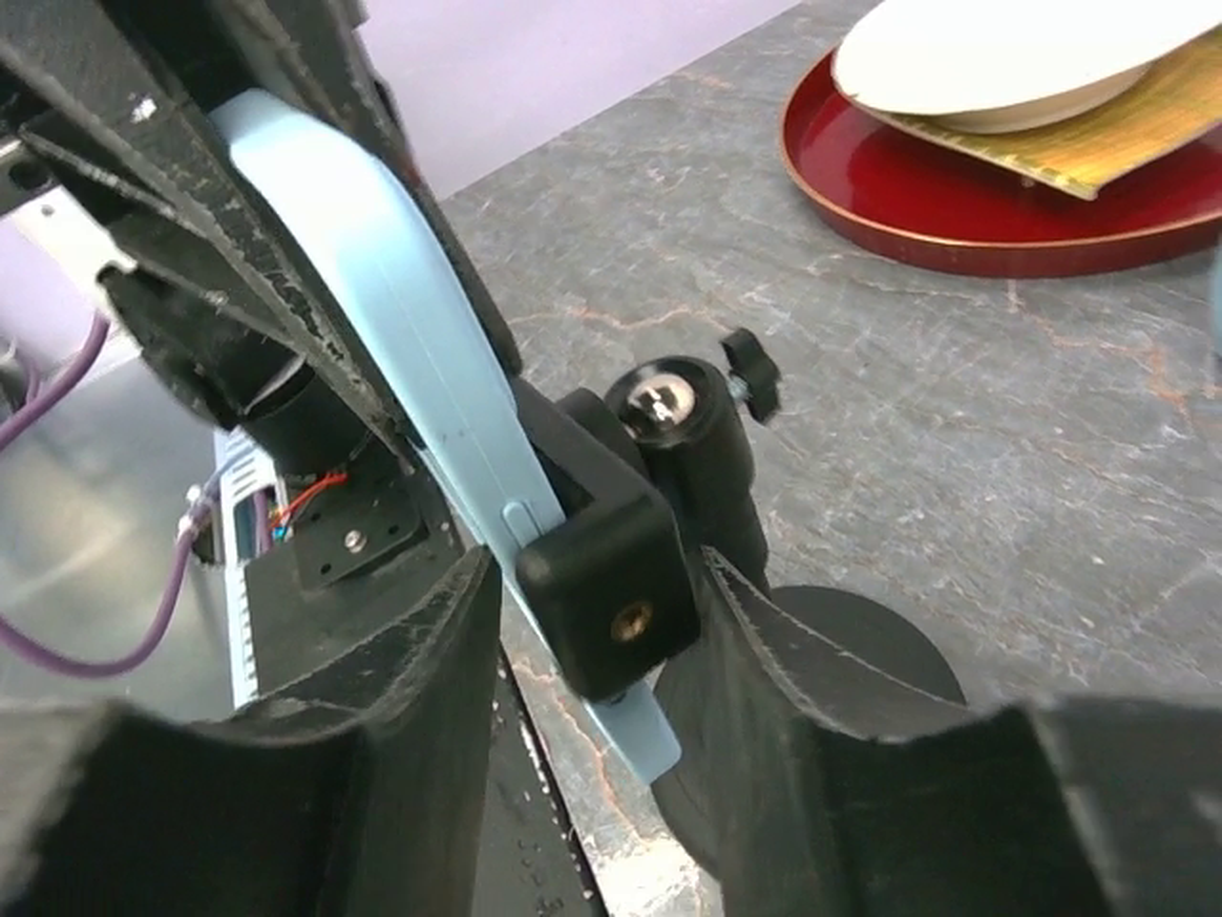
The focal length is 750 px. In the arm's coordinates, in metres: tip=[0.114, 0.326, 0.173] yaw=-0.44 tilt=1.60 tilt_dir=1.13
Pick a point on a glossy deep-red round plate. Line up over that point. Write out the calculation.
Glossy deep-red round plate: at (923, 205)
Spot straight below the gripper: (598, 564)
Error right in the image ~ 0.144 m
Error up in the image ~ 0.302 m
Image right, in the arm's axes = (cos(yaw), sin(yaw)) = (cos(-0.44), sin(-0.44)) = (0.905, -0.426)
Image up, in the arm's axes = (-sin(yaw), cos(yaw)) = (0.426, 0.905)
Move = error right * image right + error up * image up = 0.144 * (0.905, -0.426) + 0.302 * (0.426, 0.905) = (0.259, 0.212) m
Goal = tip + move = (0.114, 0.326) + (0.259, 0.212) = (0.373, 0.538) m
Length of the move = sqrt(0.259**2 + 0.212**2) = 0.335 m
Lined up to begin with (within 0.02 m)? 0.335 >= 0.02, so no
